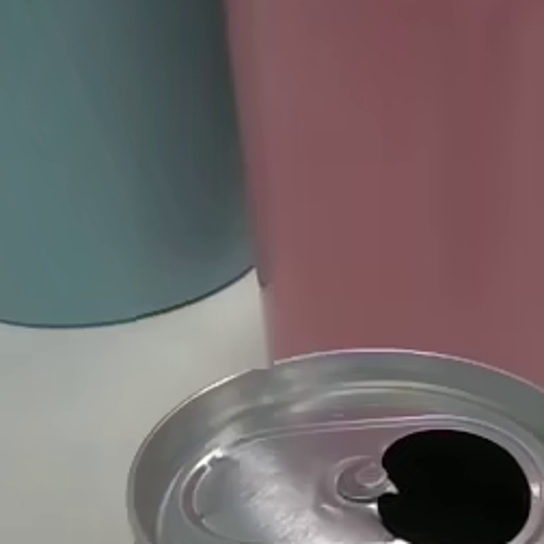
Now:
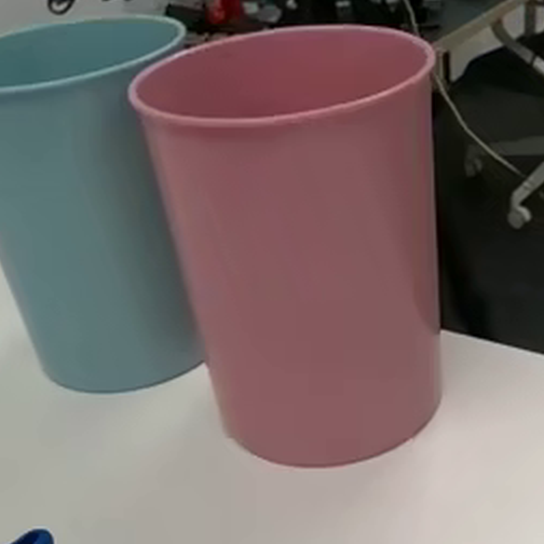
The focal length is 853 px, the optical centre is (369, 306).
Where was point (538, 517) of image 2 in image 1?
out of view
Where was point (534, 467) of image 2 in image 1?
out of view
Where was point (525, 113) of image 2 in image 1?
hidden
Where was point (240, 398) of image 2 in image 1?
[340, 325]
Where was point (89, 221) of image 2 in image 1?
out of view
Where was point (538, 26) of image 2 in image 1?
hidden
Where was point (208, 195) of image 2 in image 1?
out of view
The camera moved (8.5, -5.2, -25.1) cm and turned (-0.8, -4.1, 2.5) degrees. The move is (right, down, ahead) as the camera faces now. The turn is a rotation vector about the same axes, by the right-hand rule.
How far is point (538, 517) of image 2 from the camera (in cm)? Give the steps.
Same point in image 1: out of view, so can't triangulate
Depth ≈ 46.1 cm
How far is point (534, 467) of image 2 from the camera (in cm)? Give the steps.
Same point in image 1: out of view, so can't triangulate
Depth ≈ 49.4 cm
